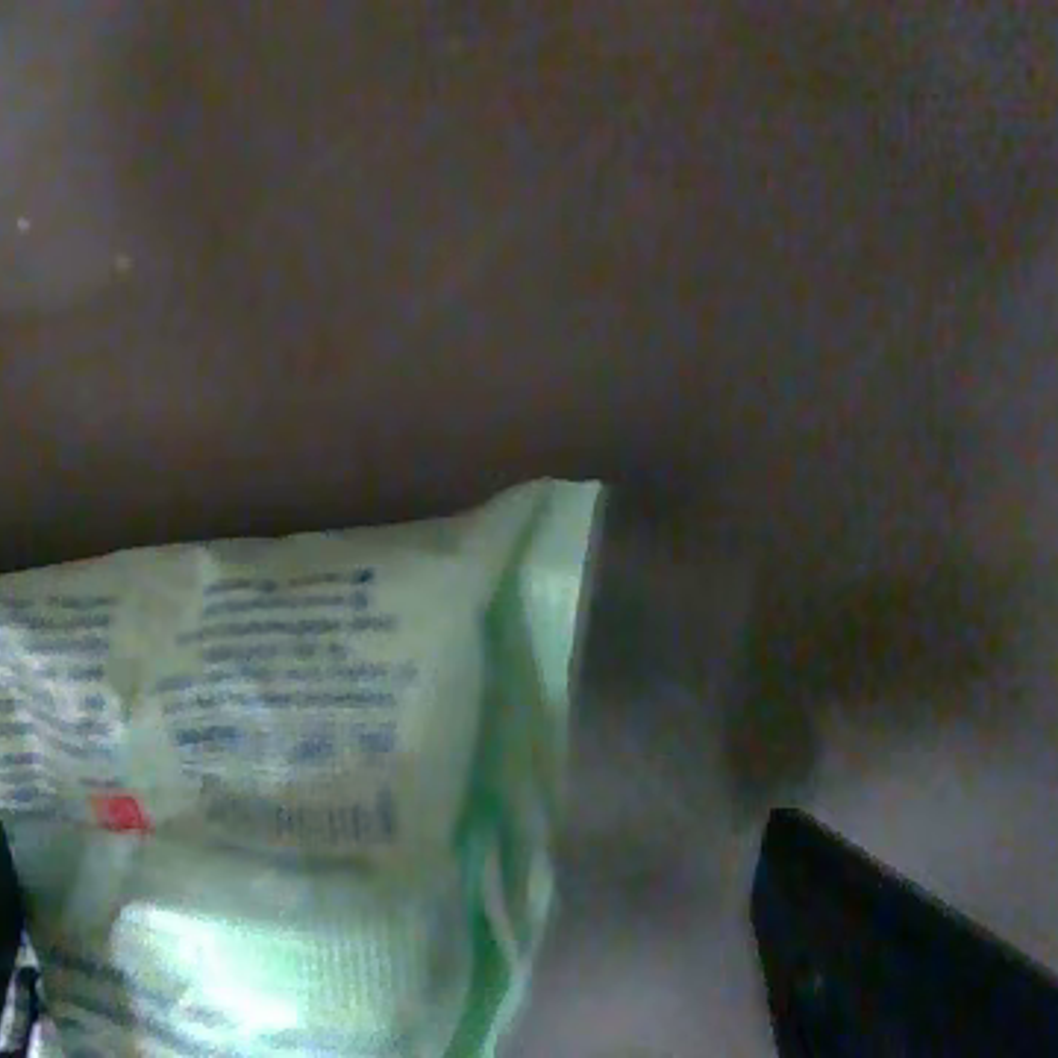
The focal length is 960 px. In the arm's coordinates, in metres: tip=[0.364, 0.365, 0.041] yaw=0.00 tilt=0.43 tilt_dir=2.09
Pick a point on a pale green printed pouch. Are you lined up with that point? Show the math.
Pale green printed pouch: pixel (251, 718)
Where the gripper would land: (385, 868)
Gap right in the image ~ -0.010 m
Gap up in the image ~ 0.017 m
Image right, in the arm's axes = (cos(yaw), sin(yaw)) = (cos(0.00), sin(0.00)) = (1.000, 0.000)
Image up, in the arm's axes = (-sin(yaw), cos(yaw)) = (0.000, 1.000)
Move = gap right * image right + gap up * image up = -0.010 * (1.000, 0.000) + 0.017 * (0.000, 1.000) = (-0.010, 0.017) m
Target = tip + move = (0.364, 0.365) + (-0.010, 0.017) = (0.354, 0.382) m
Length of the move = sqrt((-0.010)**2 + 0.017**2) = 0.01972 m
Lined up (within 0.02 m)? 0.01972 < 0.02, so yes
